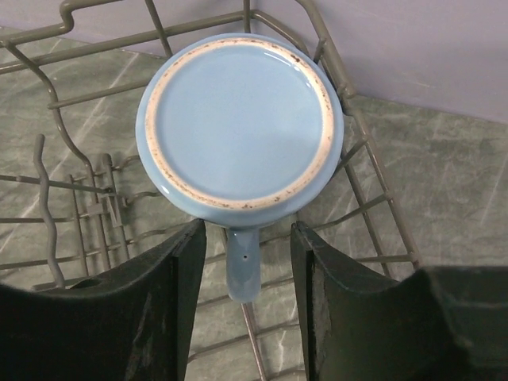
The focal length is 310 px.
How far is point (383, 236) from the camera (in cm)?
22.9
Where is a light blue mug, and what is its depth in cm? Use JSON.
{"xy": [243, 120], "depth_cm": 14.5}
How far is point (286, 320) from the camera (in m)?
0.214
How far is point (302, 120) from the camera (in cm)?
14.4
